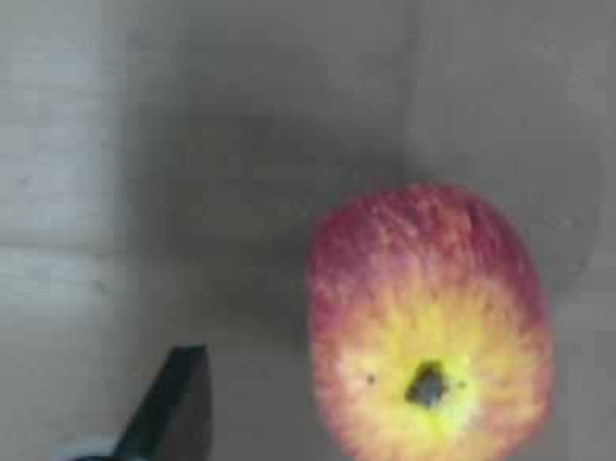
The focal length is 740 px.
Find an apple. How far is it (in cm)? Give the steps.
Location: (428, 332)
Endpoints: (310, 355), (545, 316)
Apparent size = √((545 - 310)² + (355 - 316)²) = 238 px
Physical size ≈ 5.1 cm
Distance from the camera = focal length · physical size / apparent size = 740 · 5.1 / 238 = 15.9 cm
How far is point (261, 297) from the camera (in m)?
0.216
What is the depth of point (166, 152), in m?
0.207
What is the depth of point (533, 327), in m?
0.154
